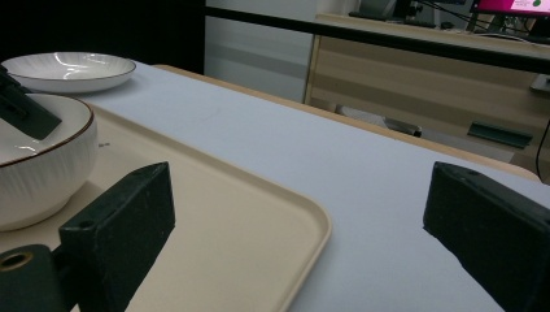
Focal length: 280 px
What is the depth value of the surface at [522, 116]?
It's 1.076 m away.
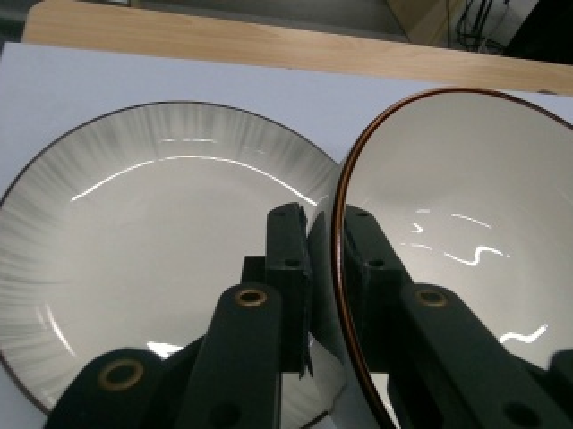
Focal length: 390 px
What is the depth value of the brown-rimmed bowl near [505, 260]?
It's 0.137 m away.
